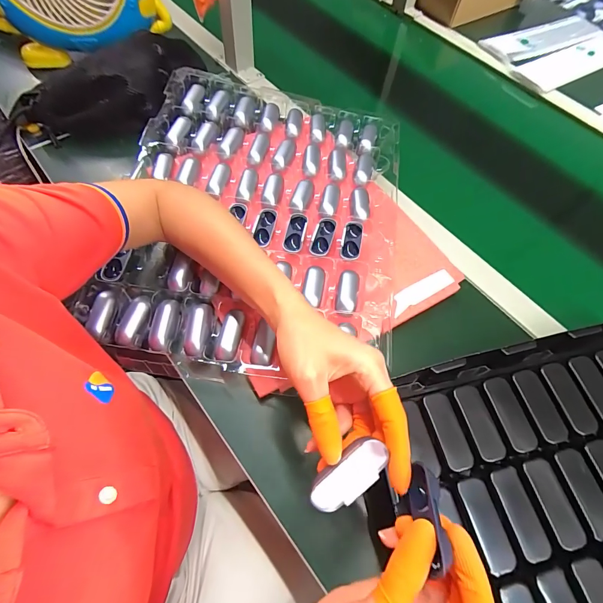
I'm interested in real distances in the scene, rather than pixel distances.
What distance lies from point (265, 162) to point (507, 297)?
0.361 metres

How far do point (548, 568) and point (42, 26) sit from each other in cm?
90.8

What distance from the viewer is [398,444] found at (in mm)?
217

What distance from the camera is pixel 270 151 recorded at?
0.471m

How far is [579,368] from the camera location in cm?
33.6

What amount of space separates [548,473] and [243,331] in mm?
305

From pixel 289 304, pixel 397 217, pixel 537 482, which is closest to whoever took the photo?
pixel 289 304

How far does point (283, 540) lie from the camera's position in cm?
49.4

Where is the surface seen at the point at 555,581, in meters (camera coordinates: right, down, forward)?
(0.190, 0.209, 0.257)

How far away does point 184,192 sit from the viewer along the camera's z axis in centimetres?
35.2

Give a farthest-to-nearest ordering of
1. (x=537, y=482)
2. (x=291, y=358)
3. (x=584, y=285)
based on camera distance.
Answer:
(x=584, y=285) > (x=537, y=482) > (x=291, y=358)

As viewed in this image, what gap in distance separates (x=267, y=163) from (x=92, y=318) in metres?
0.288

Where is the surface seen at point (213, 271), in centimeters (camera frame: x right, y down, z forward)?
(-8.6, -2.9, 33.7)

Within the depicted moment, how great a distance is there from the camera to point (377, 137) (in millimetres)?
515

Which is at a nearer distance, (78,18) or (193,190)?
(193,190)

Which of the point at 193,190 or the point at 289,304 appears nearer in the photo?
the point at 289,304

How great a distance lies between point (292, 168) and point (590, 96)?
628 mm

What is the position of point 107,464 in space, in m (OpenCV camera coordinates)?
(-0.141, 0.118, 0.250)

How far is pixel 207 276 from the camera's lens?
390mm

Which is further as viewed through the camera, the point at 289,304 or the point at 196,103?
the point at 196,103

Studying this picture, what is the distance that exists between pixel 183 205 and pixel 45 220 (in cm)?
11.9

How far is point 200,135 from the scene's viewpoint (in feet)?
1.568

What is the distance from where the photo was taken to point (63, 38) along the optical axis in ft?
1.804
